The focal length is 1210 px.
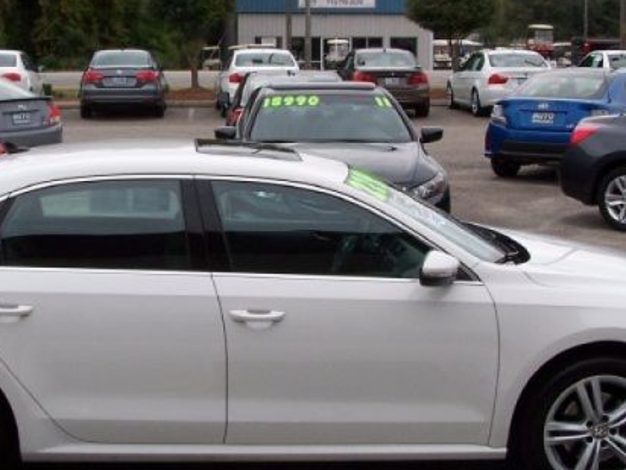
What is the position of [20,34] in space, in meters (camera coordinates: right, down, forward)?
(-15.56, -10.69, 63.48)

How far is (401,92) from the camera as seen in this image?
1076 inches

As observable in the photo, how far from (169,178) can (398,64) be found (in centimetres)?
2340

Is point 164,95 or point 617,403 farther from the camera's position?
point 164,95

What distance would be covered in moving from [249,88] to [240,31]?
43.7m

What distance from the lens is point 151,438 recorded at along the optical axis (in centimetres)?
491

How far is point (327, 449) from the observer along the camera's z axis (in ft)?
16.4

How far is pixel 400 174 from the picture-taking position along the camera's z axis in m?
10.3

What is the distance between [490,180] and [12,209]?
12.6 m

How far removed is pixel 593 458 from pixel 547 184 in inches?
457

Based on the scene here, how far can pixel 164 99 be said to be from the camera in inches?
1114

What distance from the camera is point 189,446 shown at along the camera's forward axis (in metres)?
4.93

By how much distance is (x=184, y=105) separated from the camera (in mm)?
30716

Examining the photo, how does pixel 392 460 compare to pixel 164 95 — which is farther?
pixel 164 95

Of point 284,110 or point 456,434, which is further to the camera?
point 284,110

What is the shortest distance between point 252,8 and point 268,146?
57679 millimetres

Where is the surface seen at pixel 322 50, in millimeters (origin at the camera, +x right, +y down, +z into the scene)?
(493, -9415, 62229)

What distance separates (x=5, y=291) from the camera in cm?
480

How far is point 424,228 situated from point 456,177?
40.3ft

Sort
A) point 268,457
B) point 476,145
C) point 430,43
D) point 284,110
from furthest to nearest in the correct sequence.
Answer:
point 430,43 → point 476,145 → point 284,110 → point 268,457

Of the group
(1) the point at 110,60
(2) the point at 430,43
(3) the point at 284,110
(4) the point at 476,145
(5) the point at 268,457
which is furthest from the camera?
(2) the point at 430,43

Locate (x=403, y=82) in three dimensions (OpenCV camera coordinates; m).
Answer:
(2.02, -3.41, 27.44)

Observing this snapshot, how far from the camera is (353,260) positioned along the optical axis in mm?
5052
